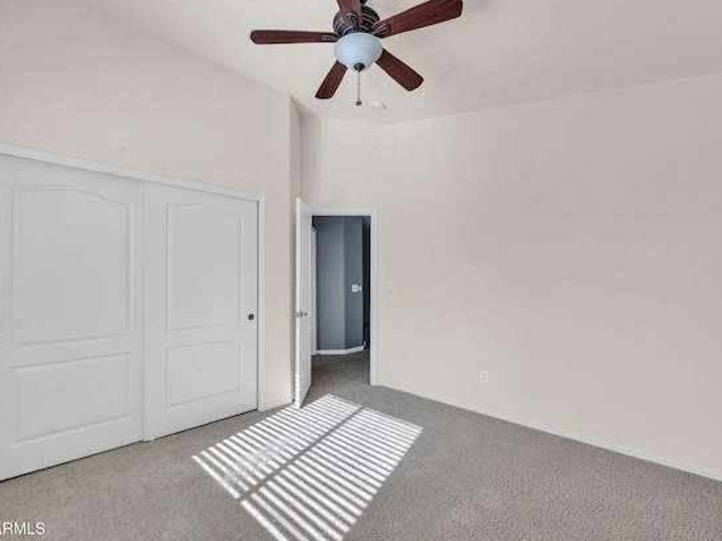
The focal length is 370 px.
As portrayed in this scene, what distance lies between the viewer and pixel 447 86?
3.01 metres

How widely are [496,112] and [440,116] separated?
557 mm

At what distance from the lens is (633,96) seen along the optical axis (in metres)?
2.67

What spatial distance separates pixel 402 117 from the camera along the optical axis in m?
3.78

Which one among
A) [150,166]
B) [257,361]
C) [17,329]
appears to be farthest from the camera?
[257,361]

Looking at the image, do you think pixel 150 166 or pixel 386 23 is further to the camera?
pixel 150 166

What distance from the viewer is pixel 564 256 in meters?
2.97

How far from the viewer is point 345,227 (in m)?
5.82

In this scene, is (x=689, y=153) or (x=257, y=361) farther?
(x=257, y=361)

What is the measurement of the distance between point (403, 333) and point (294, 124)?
2.43 m

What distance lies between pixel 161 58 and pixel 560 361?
3901mm

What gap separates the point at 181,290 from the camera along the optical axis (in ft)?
9.70

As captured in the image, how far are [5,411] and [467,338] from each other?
3.40 m

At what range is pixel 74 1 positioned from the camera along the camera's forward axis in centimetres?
240

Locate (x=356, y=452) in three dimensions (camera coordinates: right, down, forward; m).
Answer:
(-0.03, 1.32, 2.65)

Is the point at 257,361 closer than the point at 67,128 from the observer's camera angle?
No

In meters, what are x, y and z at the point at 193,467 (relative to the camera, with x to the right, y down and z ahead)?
(-1.10, 1.30, 2.44)

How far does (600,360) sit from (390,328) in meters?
1.98

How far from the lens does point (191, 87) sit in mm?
2933

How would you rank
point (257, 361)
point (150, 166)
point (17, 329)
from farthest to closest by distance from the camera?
point (257, 361) > point (150, 166) > point (17, 329)

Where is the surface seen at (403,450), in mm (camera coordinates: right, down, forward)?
(318, 1324, 2673)

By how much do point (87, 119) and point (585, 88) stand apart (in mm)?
3569

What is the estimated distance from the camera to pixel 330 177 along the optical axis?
402 cm
